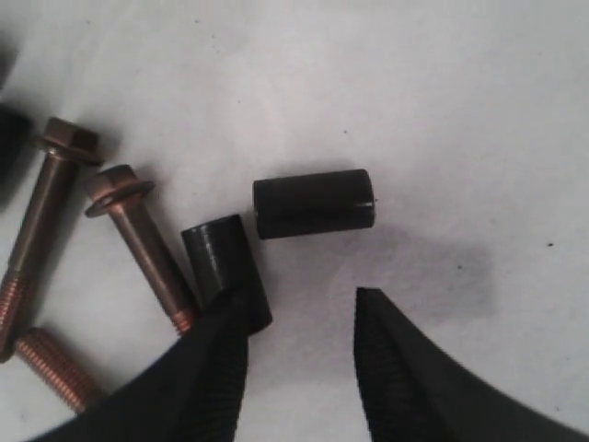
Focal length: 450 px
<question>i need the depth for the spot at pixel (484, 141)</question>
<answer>around 15.1cm</answer>
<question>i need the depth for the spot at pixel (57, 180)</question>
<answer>around 13.5cm</answer>
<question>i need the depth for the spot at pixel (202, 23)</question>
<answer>around 15.2cm</answer>
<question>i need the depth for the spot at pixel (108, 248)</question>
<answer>around 14.9cm</answer>
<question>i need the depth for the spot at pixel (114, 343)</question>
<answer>around 14.8cm</answer>
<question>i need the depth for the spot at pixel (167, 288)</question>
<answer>around 13.3cm</answer>
